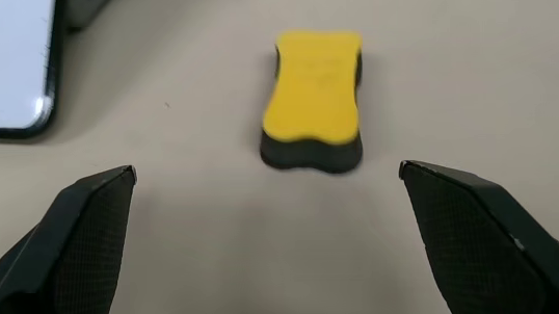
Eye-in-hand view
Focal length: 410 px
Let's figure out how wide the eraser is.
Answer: 0.031 m.
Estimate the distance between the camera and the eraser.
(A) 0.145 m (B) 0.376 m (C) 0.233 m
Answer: A
